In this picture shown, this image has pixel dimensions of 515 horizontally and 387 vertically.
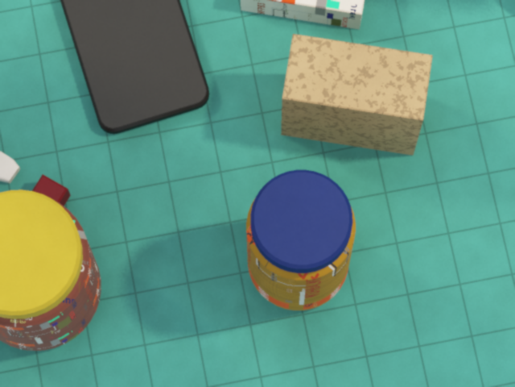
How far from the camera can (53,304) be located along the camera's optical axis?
3.372ft

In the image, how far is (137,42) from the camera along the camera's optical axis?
1.161 metres

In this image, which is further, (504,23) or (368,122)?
(504,23)

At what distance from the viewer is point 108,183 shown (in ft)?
3.768

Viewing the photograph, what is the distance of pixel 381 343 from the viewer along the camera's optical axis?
44.17 inches

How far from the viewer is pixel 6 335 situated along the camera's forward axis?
107.8 centimetres

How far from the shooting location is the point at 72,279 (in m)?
1.027

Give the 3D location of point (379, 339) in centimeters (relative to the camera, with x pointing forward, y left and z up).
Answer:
(112.2, -7.5, -8.9)

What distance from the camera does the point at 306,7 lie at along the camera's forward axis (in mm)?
1152

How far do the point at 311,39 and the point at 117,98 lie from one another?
138mm

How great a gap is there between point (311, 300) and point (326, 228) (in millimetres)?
85

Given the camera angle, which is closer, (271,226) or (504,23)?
(271,226)

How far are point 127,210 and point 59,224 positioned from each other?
0.375 feet

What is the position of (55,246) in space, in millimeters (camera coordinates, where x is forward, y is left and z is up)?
(1031, 113, -30)

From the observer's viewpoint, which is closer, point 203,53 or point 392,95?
point 392,95

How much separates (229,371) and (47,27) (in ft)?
0.824

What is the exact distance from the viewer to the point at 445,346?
112.1cm
